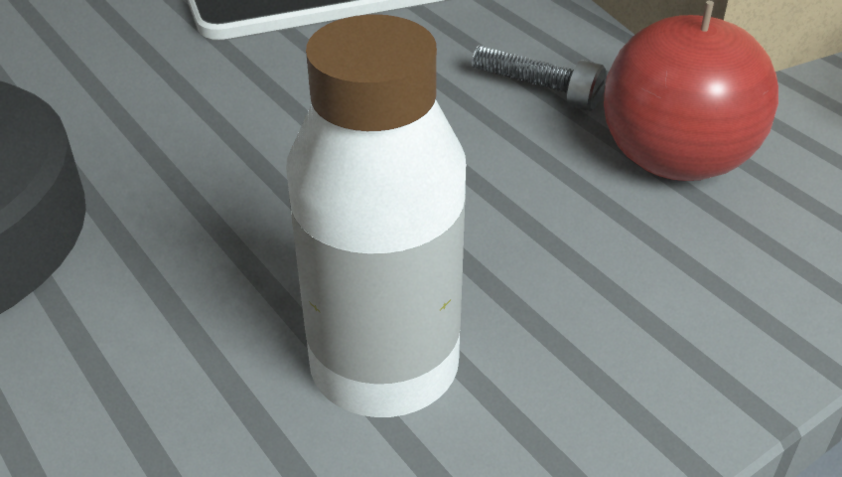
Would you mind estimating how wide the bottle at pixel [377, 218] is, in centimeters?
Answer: approx. 4.3 centimetres
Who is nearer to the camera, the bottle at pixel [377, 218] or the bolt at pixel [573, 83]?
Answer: the bottle
